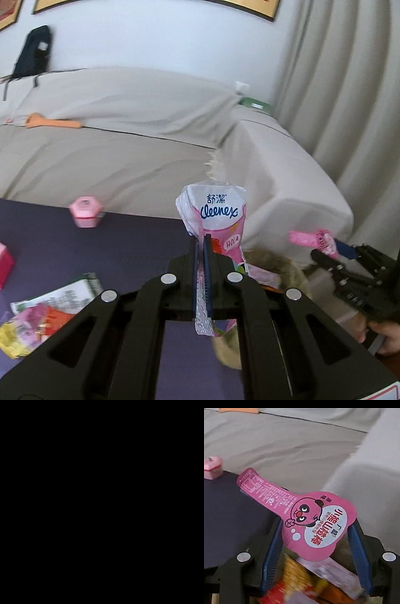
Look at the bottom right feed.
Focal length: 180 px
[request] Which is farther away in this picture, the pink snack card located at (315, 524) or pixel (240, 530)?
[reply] pixel (240, 530)
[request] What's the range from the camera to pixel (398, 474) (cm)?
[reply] 19.2
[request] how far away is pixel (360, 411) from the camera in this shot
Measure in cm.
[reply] 68.0
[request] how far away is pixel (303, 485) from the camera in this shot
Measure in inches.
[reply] 18.3
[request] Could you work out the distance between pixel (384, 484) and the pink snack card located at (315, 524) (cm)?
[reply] 13.6
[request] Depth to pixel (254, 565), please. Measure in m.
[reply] 0.082
